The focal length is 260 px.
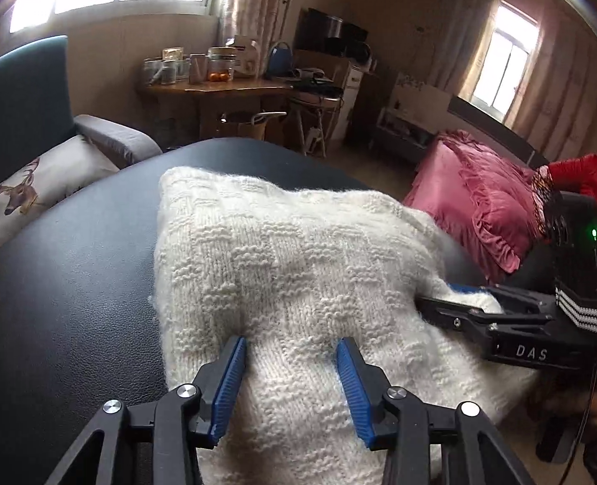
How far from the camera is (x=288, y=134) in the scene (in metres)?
1.607

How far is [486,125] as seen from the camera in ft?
6.044

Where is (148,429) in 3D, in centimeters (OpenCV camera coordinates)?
(-4.8, 5.7, 5.5)

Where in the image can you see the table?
(67, 275)

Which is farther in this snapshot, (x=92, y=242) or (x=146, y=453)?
(x=92, y=242)

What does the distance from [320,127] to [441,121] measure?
1361 millimetres

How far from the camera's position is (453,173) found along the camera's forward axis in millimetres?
1013

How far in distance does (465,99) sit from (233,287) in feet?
9.283

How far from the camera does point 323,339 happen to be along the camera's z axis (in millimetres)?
127

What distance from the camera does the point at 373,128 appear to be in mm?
2246

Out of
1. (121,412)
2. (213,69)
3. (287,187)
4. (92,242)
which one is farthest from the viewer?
(213,69)

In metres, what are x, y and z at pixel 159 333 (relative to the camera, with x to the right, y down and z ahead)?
(-0.112, 0.070, 0.176)

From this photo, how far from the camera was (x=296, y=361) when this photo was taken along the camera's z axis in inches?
4.56

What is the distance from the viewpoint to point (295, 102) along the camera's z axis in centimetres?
133.8

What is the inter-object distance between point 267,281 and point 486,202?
0.922 m

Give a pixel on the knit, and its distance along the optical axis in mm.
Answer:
[297,275], 144 mm

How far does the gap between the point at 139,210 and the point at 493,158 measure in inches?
79.02

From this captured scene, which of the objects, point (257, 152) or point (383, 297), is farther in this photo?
point (257, 152)

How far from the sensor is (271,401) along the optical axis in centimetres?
9.8
